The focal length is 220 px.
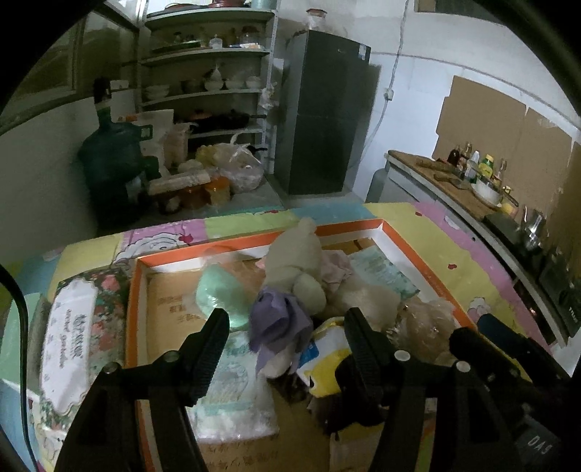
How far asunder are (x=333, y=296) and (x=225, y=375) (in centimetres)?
9.4

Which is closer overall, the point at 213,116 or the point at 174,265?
the point at 174,265

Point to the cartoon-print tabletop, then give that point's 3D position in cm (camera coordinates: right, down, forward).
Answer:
[454, 247], at (28.5, -1.1, 30.4)

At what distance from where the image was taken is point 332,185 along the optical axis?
6.669 feet

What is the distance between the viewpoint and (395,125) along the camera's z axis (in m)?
1.401

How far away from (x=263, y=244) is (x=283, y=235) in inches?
3.24

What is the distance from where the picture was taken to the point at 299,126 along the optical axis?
148.8 cm

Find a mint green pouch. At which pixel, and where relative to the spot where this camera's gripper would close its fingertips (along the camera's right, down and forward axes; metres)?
[218, 294], offset (-0.051, -0.005, 0.026)

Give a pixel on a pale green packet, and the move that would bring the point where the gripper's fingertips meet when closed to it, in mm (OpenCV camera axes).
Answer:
(385, 272), offset (95, -16, 71)

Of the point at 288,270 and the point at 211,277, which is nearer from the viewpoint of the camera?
the point at 288,270

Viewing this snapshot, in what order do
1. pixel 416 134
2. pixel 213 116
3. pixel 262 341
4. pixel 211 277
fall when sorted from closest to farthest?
pixel 262 341, pixel 211 277, pixel 416 134, pixel 213 116

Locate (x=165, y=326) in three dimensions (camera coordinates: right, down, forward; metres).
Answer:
(-0.108, 0.064, 0.167)

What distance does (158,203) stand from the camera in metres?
0.725

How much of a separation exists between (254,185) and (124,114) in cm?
101.8

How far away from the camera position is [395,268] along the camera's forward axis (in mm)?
207

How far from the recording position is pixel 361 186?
79.74 inches

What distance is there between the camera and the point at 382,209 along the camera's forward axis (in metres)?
0.363

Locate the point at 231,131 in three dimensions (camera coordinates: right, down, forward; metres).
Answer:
(-0.434, -0.942, 1.493)

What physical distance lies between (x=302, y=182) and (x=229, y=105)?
95.2 centimetres

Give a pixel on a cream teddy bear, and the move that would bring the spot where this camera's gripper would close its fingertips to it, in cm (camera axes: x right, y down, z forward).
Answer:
(298, 265), offset (0.6, -2.7, 0.4)

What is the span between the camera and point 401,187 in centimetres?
95.9

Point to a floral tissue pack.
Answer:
(74, 327)

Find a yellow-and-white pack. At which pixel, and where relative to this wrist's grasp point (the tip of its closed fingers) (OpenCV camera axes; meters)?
(327,349), offset (0.024, 0.023, -0.007)
